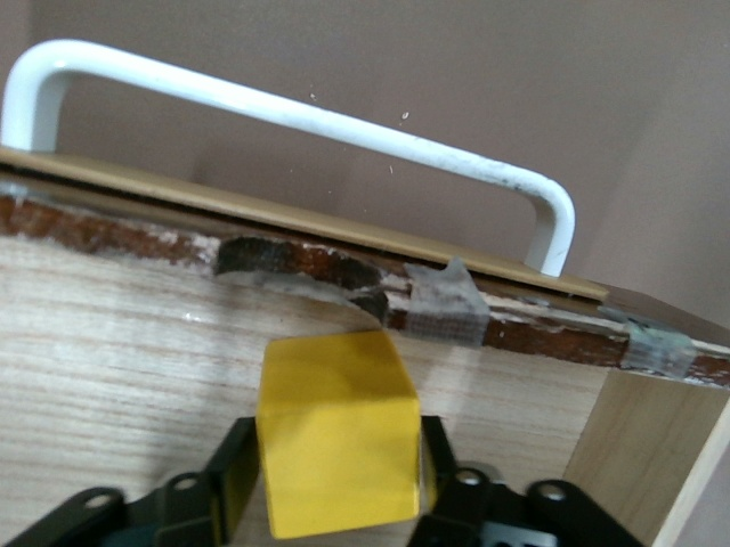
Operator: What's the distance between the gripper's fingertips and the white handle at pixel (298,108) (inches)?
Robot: 4 inches
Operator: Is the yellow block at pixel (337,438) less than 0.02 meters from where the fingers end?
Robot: no
